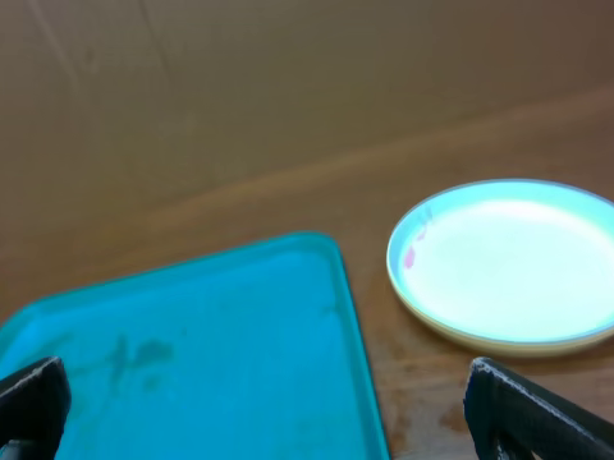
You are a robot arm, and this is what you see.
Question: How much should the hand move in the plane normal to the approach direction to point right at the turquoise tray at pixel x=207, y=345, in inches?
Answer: Move the gripper 2.2 inches left and 7.5 inches down.

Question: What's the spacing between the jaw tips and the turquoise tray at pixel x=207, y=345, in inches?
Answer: Looks like 12.1 inches.

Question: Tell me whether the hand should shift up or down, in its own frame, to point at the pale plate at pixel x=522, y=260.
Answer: To aim directly at the pale plate at pixel x=522, y=260, the end effector must shift, in its own frame, down.

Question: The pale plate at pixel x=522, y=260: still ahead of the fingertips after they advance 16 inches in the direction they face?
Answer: no

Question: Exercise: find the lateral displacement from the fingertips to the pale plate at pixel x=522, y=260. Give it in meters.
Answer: It comes to 0.217 meters right.

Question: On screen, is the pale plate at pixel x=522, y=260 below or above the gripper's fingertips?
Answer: The pale plate at pixel x=522, y=260 appears above the gripper's fingertips in the image.

